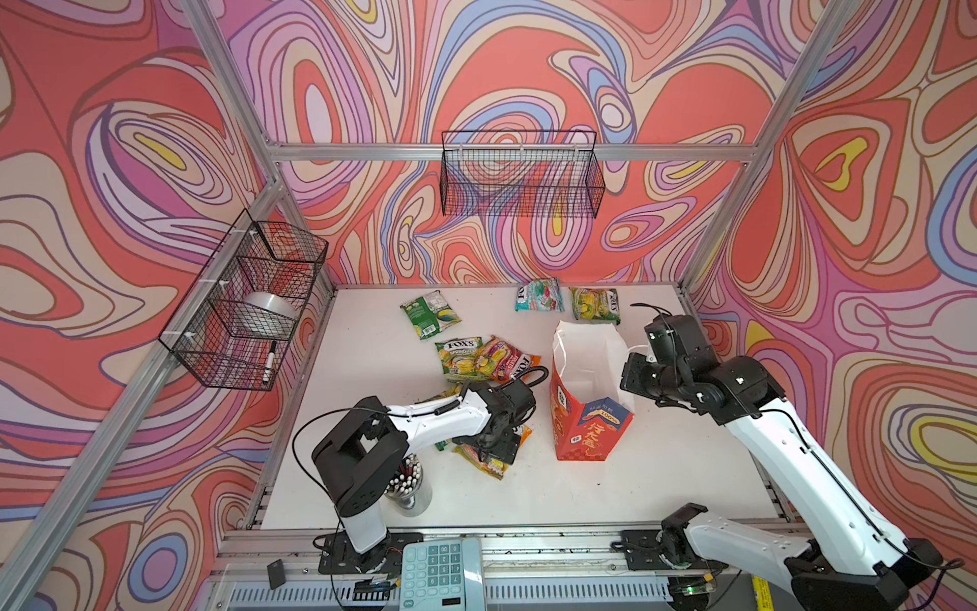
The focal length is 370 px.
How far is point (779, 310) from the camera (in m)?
0.863
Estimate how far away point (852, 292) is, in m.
0.708
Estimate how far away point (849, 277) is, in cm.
70.1
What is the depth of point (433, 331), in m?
1.098
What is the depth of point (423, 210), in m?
1.064
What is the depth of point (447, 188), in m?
0.946
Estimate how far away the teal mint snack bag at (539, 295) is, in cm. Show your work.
True span ~ 15.4 cm
Endpoints: (515, 295), (563, 295)
Apparent span = 563 - 515 = 48 px
Depth = focal length * true span / apparent span = 370 * 15.4 / 48 = 118.7 cm
